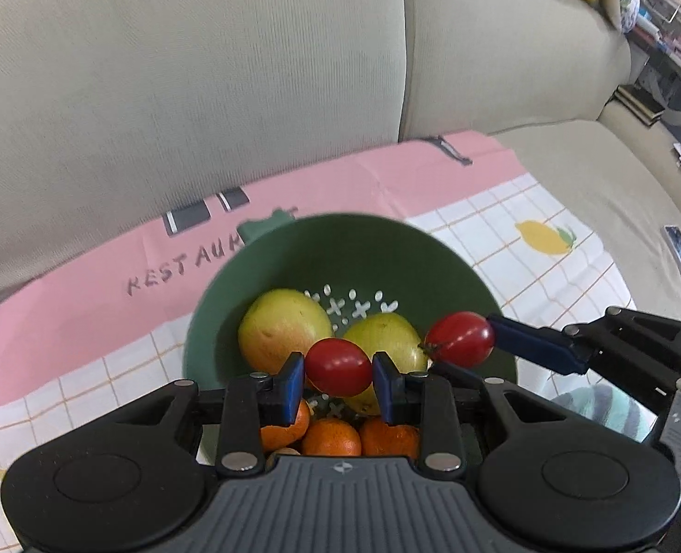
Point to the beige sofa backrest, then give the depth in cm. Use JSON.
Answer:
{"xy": [178, 107], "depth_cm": 25.3}

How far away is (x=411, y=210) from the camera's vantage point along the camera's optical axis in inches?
13.22

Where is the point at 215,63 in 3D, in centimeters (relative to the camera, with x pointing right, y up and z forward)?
(-11.0, 18.5, 24.6)

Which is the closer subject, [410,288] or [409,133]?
[410,288]

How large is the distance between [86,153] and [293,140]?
206mm

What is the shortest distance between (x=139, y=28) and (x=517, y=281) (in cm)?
41.3

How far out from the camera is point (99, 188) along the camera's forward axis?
0.824 ft

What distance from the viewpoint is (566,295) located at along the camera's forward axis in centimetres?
30.2

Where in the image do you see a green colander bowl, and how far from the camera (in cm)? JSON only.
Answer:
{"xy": [293, 257], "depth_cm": 22.5}

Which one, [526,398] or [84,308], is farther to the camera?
[84,308]

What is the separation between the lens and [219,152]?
30.0 centimetres

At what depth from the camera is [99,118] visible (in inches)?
8.54

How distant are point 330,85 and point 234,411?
32.9 centimetres

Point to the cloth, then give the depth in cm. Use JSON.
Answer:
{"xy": [502, 246], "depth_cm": 33.1}

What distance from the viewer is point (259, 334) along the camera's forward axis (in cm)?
19.7

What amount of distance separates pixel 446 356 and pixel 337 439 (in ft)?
0.29

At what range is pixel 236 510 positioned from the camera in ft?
0.15

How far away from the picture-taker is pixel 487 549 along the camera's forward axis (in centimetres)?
3.5

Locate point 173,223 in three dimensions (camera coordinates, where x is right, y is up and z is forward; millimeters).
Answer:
(-157, 50, 297)

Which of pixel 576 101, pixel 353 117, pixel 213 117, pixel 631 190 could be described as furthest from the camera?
pixel 576 101

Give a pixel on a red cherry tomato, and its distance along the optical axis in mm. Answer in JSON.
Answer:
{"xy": [337, 366], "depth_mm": 144}
